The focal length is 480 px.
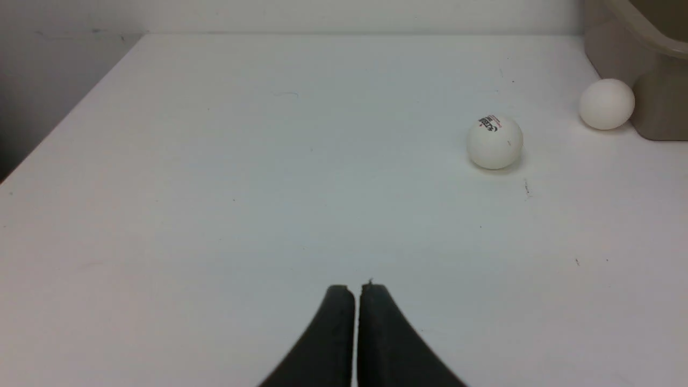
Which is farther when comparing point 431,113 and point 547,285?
point 431,113

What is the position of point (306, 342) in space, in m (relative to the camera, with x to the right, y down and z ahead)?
(-0.007, 0.026, 0.087)

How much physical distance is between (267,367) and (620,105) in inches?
12.74

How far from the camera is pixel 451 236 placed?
1.042 feet

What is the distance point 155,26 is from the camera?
565mm

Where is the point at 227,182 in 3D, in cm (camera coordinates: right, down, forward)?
(-8.7, -1.3, 35.7)

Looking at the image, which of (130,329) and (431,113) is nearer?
(130,329)

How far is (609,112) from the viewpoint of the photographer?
38.0 centimetres

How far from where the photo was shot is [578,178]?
0.362 meters

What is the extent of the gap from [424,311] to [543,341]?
0.209 ft

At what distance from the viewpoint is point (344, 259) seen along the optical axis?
0.989 feet

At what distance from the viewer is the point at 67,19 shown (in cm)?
56.9

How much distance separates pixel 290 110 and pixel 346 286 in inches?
7.98

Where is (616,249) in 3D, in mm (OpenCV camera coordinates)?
(172, 32, 310)

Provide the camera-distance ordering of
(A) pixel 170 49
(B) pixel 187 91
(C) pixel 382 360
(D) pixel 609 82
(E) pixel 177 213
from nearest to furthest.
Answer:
(C) pixel 382 360 < (E) pixel 177 213 < (D) pixel 609 82 < (B) pixel 187 91 < (A) pixel 170 49

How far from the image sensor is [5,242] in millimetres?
312

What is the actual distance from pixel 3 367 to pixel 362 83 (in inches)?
13.90

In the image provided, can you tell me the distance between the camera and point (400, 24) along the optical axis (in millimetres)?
543

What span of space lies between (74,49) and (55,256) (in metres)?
0.395

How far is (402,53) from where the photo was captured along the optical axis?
0.517 meters

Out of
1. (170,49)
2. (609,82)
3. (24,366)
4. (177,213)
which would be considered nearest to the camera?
(24,366)

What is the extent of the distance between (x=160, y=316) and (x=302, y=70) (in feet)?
0.977

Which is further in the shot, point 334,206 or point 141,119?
point 141,119
